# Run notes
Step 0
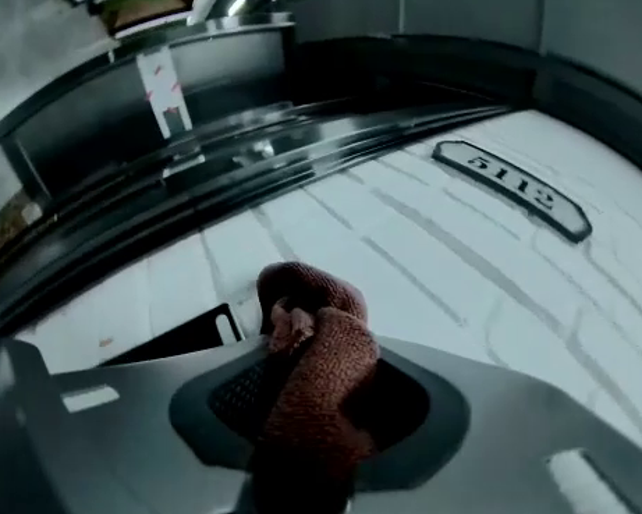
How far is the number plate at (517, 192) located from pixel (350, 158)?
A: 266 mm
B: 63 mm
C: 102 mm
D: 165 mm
A
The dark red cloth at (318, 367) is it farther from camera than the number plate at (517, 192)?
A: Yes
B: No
B
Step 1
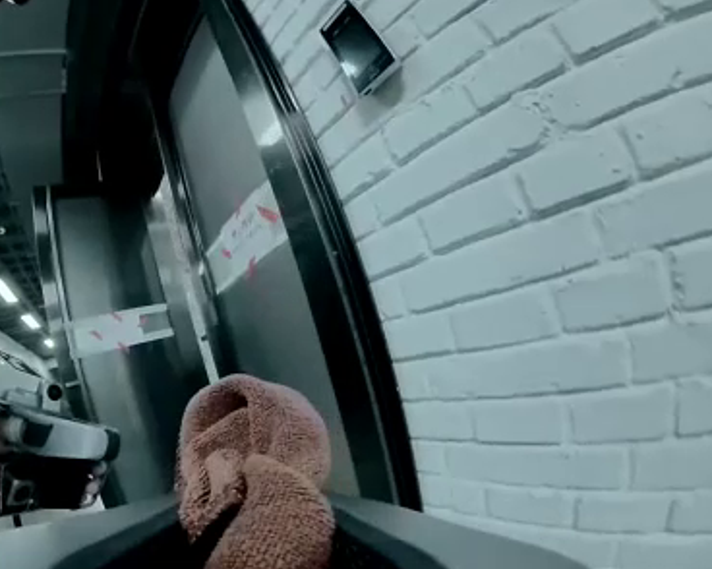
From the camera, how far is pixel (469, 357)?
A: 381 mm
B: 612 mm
A
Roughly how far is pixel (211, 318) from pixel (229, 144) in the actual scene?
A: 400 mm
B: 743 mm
B
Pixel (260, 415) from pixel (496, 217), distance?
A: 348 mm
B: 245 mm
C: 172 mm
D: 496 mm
A
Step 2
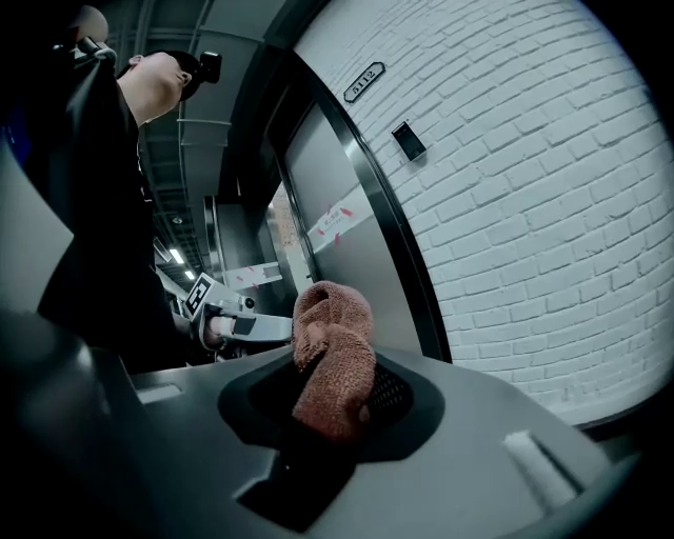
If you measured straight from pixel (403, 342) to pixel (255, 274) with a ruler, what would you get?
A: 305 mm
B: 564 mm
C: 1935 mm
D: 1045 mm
C
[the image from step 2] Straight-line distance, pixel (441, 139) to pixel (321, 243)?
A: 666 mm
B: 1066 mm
B
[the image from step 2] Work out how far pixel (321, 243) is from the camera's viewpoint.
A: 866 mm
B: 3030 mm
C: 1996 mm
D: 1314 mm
D
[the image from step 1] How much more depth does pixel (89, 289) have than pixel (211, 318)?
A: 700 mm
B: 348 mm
B
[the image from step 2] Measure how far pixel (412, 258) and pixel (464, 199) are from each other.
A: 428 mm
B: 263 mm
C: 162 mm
B
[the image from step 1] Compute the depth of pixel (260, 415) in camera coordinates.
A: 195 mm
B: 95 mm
B
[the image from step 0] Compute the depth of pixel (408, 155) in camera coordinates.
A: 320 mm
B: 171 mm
A
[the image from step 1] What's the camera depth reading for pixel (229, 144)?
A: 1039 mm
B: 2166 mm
A
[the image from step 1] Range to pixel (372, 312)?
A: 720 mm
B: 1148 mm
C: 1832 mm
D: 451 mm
D
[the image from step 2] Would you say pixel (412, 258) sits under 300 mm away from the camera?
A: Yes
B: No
B
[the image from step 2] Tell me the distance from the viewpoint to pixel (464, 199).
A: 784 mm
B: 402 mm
B
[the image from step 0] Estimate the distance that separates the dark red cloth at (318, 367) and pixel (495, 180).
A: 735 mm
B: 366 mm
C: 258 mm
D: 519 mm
B
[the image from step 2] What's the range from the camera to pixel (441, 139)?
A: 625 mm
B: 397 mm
B
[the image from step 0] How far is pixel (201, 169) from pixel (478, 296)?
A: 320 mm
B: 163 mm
A
